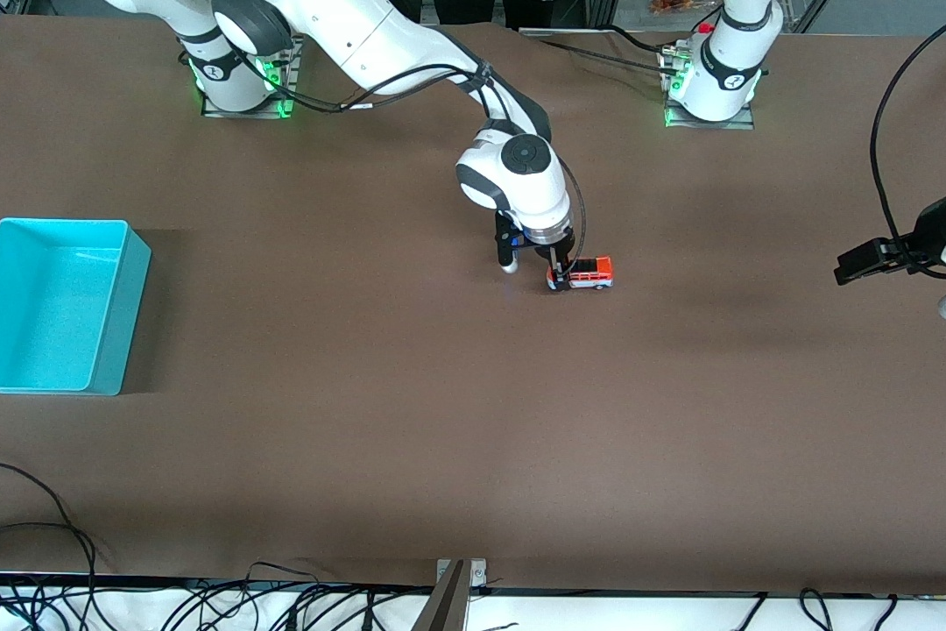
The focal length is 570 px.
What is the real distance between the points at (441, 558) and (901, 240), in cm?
79.0
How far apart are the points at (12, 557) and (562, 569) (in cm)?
93.1
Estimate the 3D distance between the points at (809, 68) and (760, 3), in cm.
42.3
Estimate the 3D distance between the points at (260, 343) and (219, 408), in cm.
13.9
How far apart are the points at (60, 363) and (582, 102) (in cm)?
117.0
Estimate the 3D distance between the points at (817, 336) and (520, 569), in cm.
70.9
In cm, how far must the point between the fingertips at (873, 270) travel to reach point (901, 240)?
10.6
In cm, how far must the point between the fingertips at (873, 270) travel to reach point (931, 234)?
13.7
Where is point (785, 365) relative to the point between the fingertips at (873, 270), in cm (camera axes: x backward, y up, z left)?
-37.8, -15.0, -10.0
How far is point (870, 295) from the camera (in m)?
1.121
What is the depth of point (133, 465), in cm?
101.4
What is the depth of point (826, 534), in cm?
98.2
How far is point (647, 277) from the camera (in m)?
1.129
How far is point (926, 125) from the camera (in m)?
1.248
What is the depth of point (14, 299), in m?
1.103
